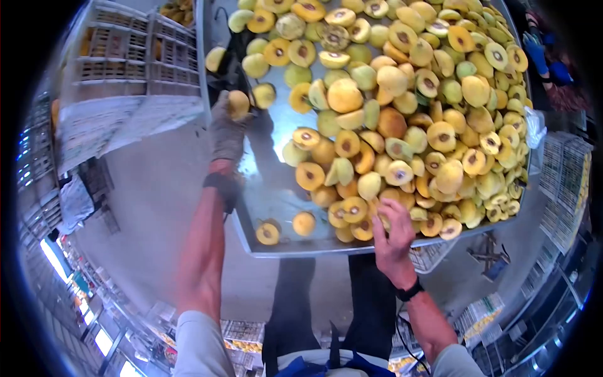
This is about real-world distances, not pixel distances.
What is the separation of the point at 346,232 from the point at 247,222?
0.315 metres

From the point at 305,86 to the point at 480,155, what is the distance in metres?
0.461

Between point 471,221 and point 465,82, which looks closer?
point 465,82

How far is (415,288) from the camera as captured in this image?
1.020 ft

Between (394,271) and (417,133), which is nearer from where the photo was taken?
(394,271)

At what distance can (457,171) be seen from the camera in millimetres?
347

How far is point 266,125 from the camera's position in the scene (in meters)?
0.486

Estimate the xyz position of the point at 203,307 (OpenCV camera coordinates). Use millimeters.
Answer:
(-157, 167, 215)

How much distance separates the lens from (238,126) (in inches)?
14.00

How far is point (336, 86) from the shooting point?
0.366 meters

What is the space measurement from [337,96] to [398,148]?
173 mm

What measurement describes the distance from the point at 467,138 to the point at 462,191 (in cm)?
15.0

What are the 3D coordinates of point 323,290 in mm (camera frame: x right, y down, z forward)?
(95, 702, 1274)

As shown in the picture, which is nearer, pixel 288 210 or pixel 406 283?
pixel 406 283

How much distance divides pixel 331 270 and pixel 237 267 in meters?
0.832

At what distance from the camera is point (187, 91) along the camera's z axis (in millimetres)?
473

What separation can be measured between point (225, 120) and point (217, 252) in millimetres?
247

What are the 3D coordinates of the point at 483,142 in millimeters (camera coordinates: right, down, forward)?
(427, -125, 317)

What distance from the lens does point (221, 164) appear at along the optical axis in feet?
1.096

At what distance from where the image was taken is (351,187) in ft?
1.567

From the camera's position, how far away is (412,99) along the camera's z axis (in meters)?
0.341
